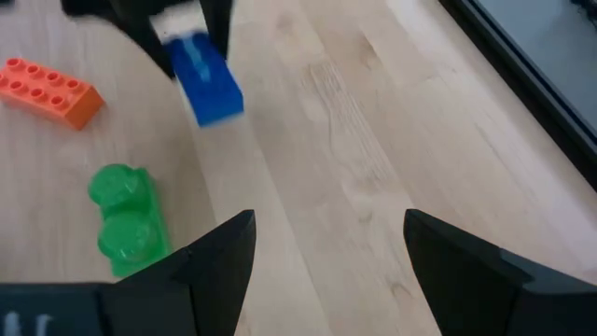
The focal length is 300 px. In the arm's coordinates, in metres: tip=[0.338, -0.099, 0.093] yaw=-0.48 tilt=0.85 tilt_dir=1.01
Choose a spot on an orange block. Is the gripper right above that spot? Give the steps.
Orange block: pixel (40, 90)
Where the gripper would land: (302, 270)
Error right in the image ≈ -0.184 m
Error up in the image ≈ 0.111 m
Image right, in the arm's axes = (cos(yaw), sin(yaw)) = (cos(-0.48), sin(-0.48)) = (0.887, -0.462)
Image up, in the arm's axes = (-sin(yaw), cos(yaw)) = (0.462, 0.887)
Move = error right × image right + error up × image up = -0.184 × (0.887, -0.462) + 0.111 × (0.462, 0.887) = (-0.112, 0.183) m
New position = tip + move = (0.338, -0.099) + (-0.112, 0.183) = (0.226, 0.084) m
Length of the move = √((-0.112)² + 0.183²) = 0.215 m
Lined up (within 0.02 m)? 0.215 ≥ 0.02, so no
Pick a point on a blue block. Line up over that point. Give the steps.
Blue block: pixel (203, 75)
Where the gripper would land: (302, 270)
Error right in the image ≈ -0.069 m
Error up in the image ≈ 0.113 m
Image right, in the arm's axes = (cos(yaw), sin(yaw)) = (cos(-0.48), sin(-0.48)) = (0.887, -0.462)
Image up, in the arm's axes = (-sin(yaw), cos(yaw)) = (0.462, 0.887)
Move = error right × image right + error up × image up = -0.069 × (0.887, -0.462) + 0.113 × (0.462, 0.887) = (-0.009, 0.132) m
New position = tip + move = (0.338, -0.099) + (-0.009, 0.132) = (0.329, 0.033) m
Length of the move = √((-0.009)² + 0.132²) = 0.132 m
Already lined up (within 0.02 m)? 0.132 ≥ 0.02, so no
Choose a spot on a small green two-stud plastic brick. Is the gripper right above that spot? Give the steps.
Small green two-stud plastic brick: pixel (133, 242)
Where the gripper would land: (302, 270)
Error right in the image ≈ -0.093 m
Error up in the image ≈ 0.007 m
Image right, in the arm's axes = (cos(yaw), sin(yaw)) = (cos(-0.48), sin(-0.48)) = (0.887, -0.462)
Image up, in the arm's axes = (-sin(yaw), cos(yaw)) = (0.462, 0.887)
Move = error right × image right + error up × image up = -0.093 × (0.887, -0.462) + 0.007 × (0.462, 0.887) = (-0.079, 0.049) m
New position = tip + move = (0.338, -0.099) + (-0.079, 0.049) = (0.259, -0.050) m
Length of the move = √((-0.079)² + 0.049²) = 0.093 m
Lined up (within 0.02 m)? 0.093 ≥ 0.02, so no
